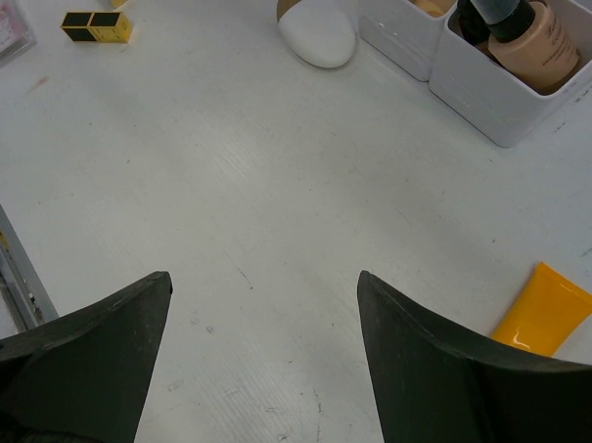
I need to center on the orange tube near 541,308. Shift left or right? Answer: right
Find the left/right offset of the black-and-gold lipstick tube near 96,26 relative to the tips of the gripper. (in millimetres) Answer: 197 left
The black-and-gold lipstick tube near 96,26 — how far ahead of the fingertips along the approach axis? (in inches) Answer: 14.2
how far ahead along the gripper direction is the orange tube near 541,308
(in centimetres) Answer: 4.8
